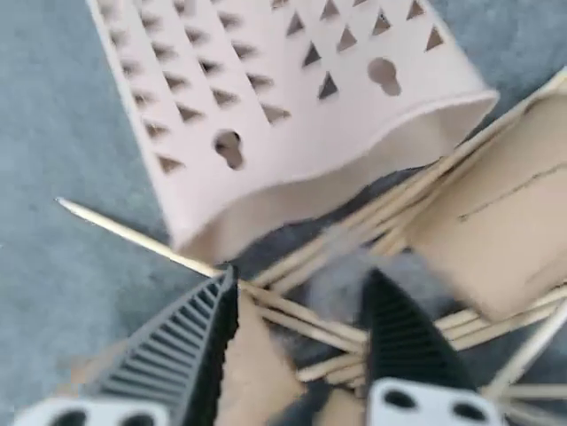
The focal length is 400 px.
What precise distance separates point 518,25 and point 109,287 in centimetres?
23.1

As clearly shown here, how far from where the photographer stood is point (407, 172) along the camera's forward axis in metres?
0.182

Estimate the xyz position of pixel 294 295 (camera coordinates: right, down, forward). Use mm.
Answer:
(9, 39, 186)

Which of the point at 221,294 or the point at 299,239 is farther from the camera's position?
the point at 299,239

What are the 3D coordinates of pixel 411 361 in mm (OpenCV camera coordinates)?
(30, 33, 90)

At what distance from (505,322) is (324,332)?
0.079 m

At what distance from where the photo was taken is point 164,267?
0.206 m

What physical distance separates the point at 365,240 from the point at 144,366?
0.374 ft

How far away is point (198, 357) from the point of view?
0.091 m

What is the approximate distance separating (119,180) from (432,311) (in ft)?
0.545

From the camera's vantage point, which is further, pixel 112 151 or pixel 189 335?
pixel 112 151

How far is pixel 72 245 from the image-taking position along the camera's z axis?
211 mm

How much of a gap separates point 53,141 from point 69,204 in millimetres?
35

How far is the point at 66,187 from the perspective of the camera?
21.3 cm

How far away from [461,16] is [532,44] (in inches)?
1.33

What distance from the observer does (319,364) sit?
184 millimetres

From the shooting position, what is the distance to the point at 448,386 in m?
0.082

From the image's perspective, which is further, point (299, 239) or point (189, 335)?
point (299, 239)

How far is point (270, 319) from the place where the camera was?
183 millimetres

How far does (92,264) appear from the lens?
210 mm

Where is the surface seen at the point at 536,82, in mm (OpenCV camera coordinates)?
(115, -57, 179)
